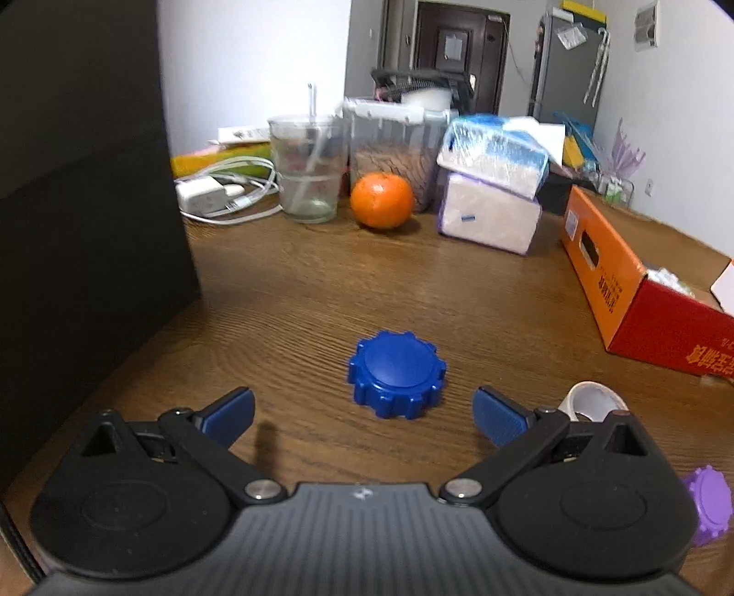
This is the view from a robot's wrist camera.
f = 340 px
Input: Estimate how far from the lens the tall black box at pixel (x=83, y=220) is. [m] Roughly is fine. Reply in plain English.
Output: The camera is separated from the tall black box at pixel (x=83, y=220) by 0.13 metres.
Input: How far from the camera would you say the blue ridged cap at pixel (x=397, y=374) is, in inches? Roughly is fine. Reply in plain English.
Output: Seen from the camera, the blue ridged cap at pixel (x=397, y=374) lies at a depth of 7 inches.
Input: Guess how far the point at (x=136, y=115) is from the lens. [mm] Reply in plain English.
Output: The point at (x=136, y=115) lies at roughly 143 millimetres from the camera.
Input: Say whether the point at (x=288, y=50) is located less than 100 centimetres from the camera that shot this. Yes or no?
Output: No.
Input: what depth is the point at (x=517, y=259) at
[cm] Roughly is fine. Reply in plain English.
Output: The range from the camera to the point at (x=517, y=259) is 32 centimetres.
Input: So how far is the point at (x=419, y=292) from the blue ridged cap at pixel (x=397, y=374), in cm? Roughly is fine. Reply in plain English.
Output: A string stretched from the point at (x=419, y=292) to the blue ridged cap at pixel (x=397, y=374) would measure 11 centimetres.
